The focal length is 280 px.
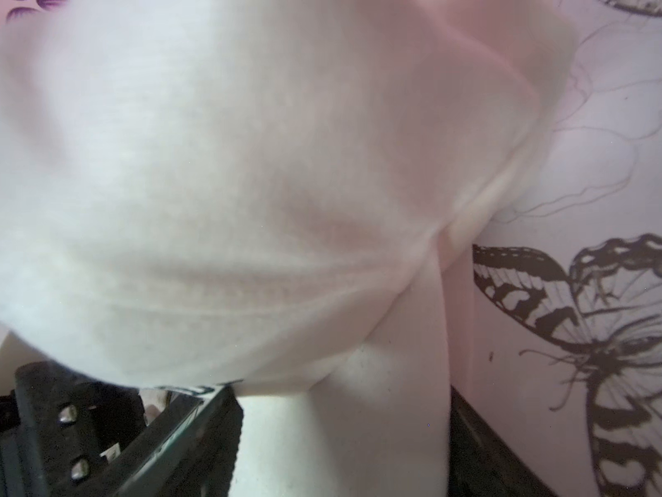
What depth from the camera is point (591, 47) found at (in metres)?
0.110

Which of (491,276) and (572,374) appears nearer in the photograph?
(572,374)

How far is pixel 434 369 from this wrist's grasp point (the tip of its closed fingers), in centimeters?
3.5

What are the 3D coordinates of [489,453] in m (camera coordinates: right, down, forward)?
(0.037, 0.044, 0.065)

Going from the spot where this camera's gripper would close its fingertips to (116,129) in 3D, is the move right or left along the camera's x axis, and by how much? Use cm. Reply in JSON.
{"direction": "left", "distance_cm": 4.0}

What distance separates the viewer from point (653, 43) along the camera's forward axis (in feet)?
0.317

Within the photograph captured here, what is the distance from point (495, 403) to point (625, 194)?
78mm

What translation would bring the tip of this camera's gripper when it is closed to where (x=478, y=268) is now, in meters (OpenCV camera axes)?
(0.059, -0.042, 0.019)

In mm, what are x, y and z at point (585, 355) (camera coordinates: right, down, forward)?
(79, 31, 86)

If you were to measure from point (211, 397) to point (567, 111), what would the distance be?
6.32 inches

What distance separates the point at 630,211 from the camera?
0.088 meters

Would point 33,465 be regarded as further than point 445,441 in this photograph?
Yes

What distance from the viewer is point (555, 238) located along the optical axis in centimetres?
10.0

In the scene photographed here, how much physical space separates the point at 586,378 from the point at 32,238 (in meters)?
0.141

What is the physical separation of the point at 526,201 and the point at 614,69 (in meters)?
0.054

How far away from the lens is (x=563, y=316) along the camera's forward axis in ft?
0.303

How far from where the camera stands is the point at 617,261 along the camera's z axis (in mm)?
87

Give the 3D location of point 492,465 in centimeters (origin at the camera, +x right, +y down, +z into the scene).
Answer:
(3.6, 4.5, 6.2)

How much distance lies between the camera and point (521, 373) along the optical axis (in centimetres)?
9.6

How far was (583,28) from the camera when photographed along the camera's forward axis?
0.114 meters

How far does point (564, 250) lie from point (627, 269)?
16 millimetres

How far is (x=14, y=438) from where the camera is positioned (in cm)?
11.9

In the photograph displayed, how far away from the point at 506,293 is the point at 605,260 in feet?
0.098

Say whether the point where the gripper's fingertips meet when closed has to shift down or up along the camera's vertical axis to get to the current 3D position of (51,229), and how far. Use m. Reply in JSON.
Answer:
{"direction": "up", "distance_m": 0.052}

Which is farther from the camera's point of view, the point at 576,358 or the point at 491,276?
the point at 491,276
